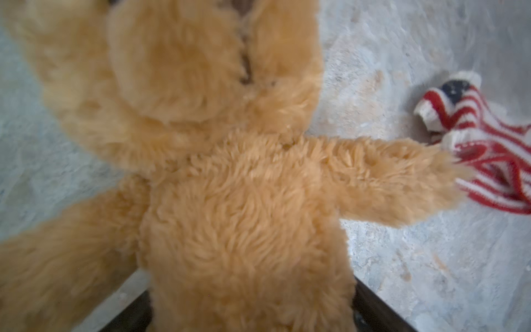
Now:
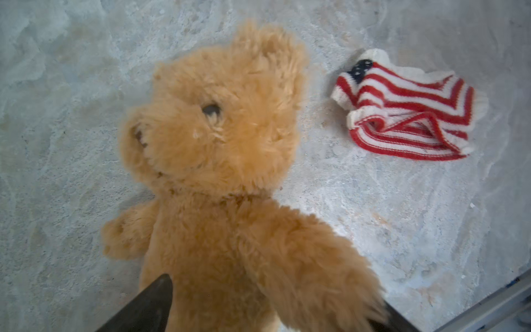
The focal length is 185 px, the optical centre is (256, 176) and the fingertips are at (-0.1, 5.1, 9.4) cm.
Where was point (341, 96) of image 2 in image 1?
[430, 113]
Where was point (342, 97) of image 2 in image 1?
[431, 114]
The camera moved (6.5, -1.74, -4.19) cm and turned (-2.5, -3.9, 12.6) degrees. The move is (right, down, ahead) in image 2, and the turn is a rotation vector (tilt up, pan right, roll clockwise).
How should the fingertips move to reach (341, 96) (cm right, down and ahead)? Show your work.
Same point in image 1: (430, 113)
Lens distortion: small
Corrected for the turn = (430, 113) rotated by (2.5, 3.9, -12.6) degrees = (438, 58)
Disparity in x = 438 - 341 = 97 px
Pixels from centre = 438 - 256 = 182 px
Depth = (focal length · move right - pixels from centre · move ahead) / disparity = (185 · 6.5 - 182 · (-4.19)) / 97 = (1202.5 - (-762.58)) / 97 = 1965.08 / 97 = 20.3 cm
Right of the camera ≈ 9.4 cm
Down from the camera ≈ -8.2 cm
From the fingertips = (right, down, depth) - fingertips = (9.4, -8.2, 20.3) - (-0.1, 5.1, 9.4) = (9.5, -13.3, 10.9) cm
Would closing now pinch that exact spot? no
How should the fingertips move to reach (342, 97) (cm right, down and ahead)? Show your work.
Same point in image 1: (431, 114)
Lens distortion: small
Corrected for the turn = (431, 114) rotated by (2.5, 3.9, -12.6) degrees = (440, 58)
Disparity in x = 440 - 342 = 98 px
Pixels from centre = 440 - 256 = 184 px
Depth = (focal length · move right - pixels from centre · move ahead) / disparity = (185 · 6.5 - 184 · (-4.19)) / 98 = (1202.5 - (-770.96)) / 98 = 1973.46 / 98 = 20.1 cm
Right of the camera ≈ 9.4 cm
Down from the camera ≈ -8.1 cm
From the fingertips = (right, down, depth) - fingertips = (9.4, -8.1, 20.1) - (-0.1, 5.1, 9.4) = (9.5, -13.2, 10.7) cm
Would closing now pinch that exact spot? no
